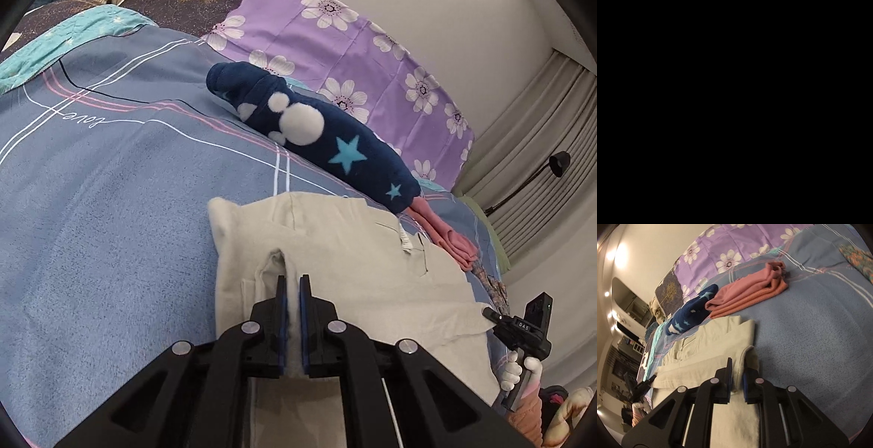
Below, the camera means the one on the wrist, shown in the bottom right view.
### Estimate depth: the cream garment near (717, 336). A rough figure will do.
21 centimeters

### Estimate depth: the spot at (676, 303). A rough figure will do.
107 centimeters

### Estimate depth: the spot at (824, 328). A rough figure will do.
9 centimeters

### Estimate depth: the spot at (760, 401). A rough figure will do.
7 centimeters

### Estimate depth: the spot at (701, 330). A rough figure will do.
27 centimeters

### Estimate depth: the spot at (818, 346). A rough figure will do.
9 centimeters

